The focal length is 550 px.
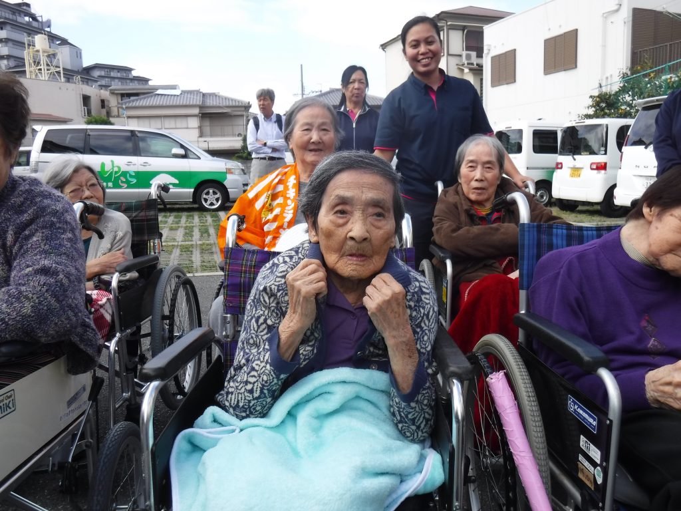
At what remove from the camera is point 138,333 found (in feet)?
10.3

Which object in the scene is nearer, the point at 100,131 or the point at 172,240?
the point at 172,240

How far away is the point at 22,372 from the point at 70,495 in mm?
613

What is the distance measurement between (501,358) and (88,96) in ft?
168

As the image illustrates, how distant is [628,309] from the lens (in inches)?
70.6

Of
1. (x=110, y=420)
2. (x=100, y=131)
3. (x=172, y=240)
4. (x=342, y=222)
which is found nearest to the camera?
(x=342, y=222)

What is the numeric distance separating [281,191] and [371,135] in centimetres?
239

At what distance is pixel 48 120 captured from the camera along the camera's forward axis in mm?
39188

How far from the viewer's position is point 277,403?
161 centimetres

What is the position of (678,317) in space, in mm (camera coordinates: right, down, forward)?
(1106, 201, 1796)

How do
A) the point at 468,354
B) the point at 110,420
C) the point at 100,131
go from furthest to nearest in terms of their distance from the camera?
the point at 100,131 → the point at 110,420 → the point at 468,354

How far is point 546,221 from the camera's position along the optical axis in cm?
290

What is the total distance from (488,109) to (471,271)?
76.0ft

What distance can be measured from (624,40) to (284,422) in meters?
19.3

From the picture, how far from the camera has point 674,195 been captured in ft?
5.54

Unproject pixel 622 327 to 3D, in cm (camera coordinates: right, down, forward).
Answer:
(92, 23, 179)

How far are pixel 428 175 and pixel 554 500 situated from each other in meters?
2.12

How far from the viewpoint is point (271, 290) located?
65.9 inches

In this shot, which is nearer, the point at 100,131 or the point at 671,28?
the point at 100,131

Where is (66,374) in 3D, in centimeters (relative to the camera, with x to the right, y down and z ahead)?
(-99, 43, 199)

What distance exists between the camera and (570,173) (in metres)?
11.9

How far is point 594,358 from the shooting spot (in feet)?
4.78
